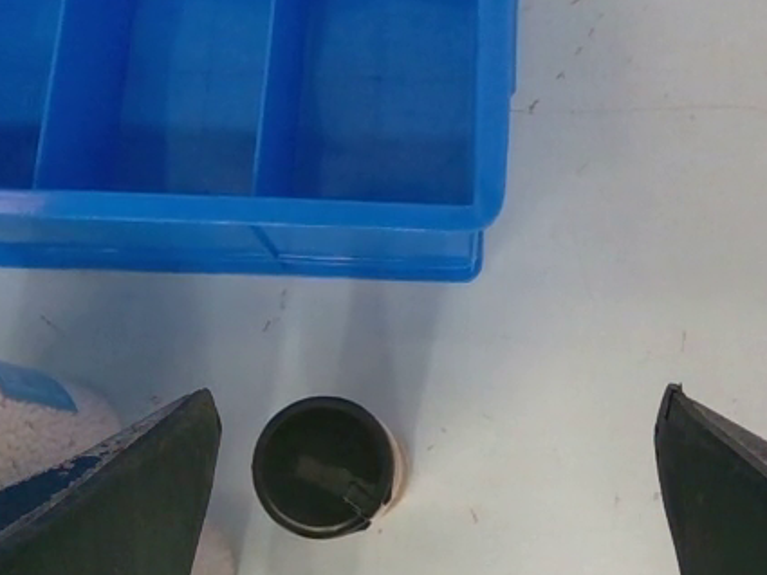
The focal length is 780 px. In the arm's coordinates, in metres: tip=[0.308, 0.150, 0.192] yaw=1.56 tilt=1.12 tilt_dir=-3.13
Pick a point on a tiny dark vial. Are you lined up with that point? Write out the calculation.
Tiny dark vial: pixel (325, 464)
Spot straight below the gripper: (455, 463)
Gap right in the image ≈ -0.035 m
Gap up in the image ≈ -0.005 m
Image right, in the arm's axes = (cos(yaw), sin(yaw)) = (cos(1.56), sin(1.56)) = (0.011, 1.000)
Image up, in the arm's axes = (-sin(yaw), cos(yaw)) = (-1.000, 0.011)
Move = gap right × image right + gap up × image up = -0.035 × (0.011, 1.000) + (-0.005) × (-1.000, 0.011) = (0.005, -0.035) m
Goal = tip + move = (0.308, 0.150) + (0.005, -0.035) = (0.313, 0.115) m
Distance to move = √(0.005² + (-0.035)²) = 0.035 m
Lined up (within 0.02 m)? 0.035 ≥ 0.02, so no
